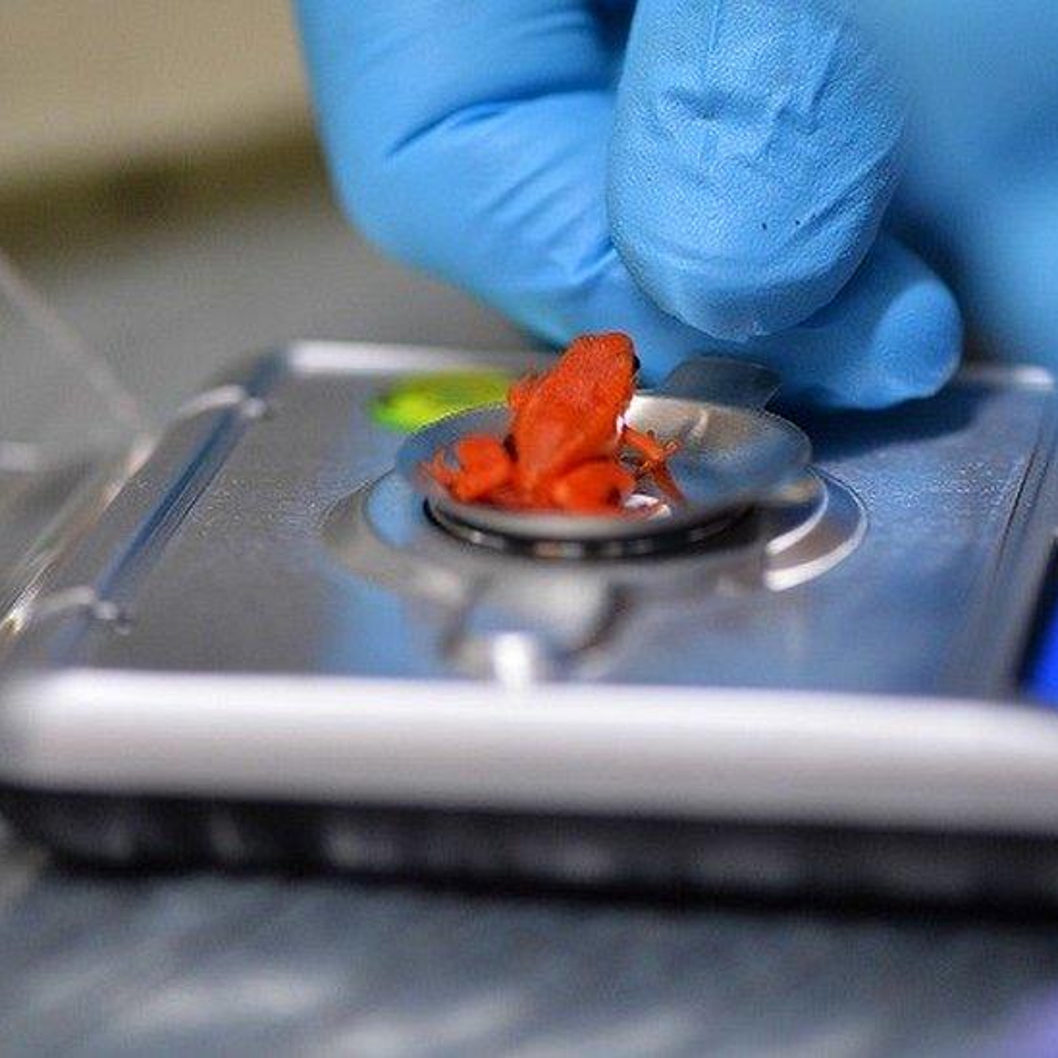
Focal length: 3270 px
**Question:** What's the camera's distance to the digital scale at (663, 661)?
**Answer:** Around 23.4 cm

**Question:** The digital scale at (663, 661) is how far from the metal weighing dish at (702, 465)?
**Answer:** Around 3.4 cm

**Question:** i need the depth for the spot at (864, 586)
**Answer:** Around 24.7 cm

